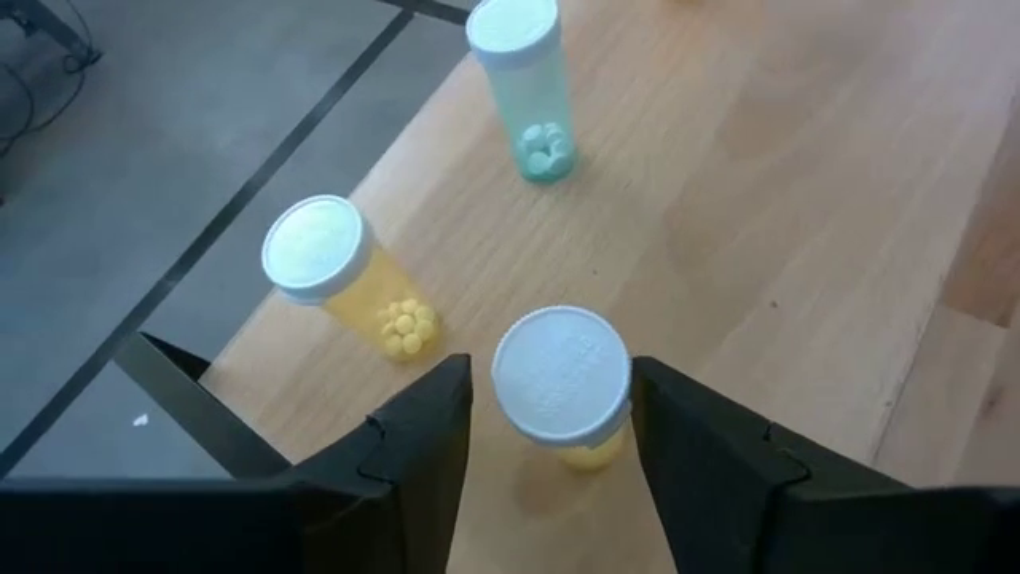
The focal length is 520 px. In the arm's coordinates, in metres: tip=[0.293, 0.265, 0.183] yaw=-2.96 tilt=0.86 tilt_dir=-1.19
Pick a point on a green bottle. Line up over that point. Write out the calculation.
Green bottle: pixel (525, 88)
Going straight down, the gripper lands at: (560, 381)
Gap right in the picture ≈ -0.007 m
Gap up in the picture ≈ 0.092 m
Picture right, in the arm's axes = (cos(yaw), sin(yaw)) = (cos(-2.96), sin(-2.96)) = (-0.984, -0.181)
Picture up, in the arm's axes = (-sin(yaw), cos(yaw)) = (0.181, -0.984)
Move = gap right · picture right + gap up · picture up = -0.007 · (-0.984, -0.181) + 0.092 · (0.181, -0.984) = (0.024, -0.089) m
Goal = tip + move = (0.293, 0.265) + (0.024, -0.089) = (0.317, 0.176) m
Length of the move = √(0.024² + (-0.089)²) = 0.092 m
Already lined up (within 0.02 m)? 0.092 ≥ 0.02, so no
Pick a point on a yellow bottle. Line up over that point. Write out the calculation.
Yellow bottle: pixel (560, 385)
Going straight down, the gripper lands at: (560, 381)
Gap right in the picture ≈ 0.002 m
Gap up in the picture ≈ -0.005 m
Picture right, in the arm's axes = (cos(yaw), sin(yaw)) = (cos(-2.96), sin(-2.96)) = (-0.984, -0.181)
Picture up, in the arm's axes = (-sin(yaw), cos(yaw)) = (0.181, -0.984)
Move = gap right · picture right + gap up · picture up = 0.002 · (-0.984, -0.181) + (-0.005) · (0.181, -0.984) = (-0.003, 0.005) m
Goal = tip + move = (0.293, 0.265) + (-0.003, 0.005) = (0.290, 0.270) m
Length of the move = √((-0.003)² + 0.005²) = 0.006 m
Already lined up (within 0.02 m)? 0.006 < 0.02, so yes
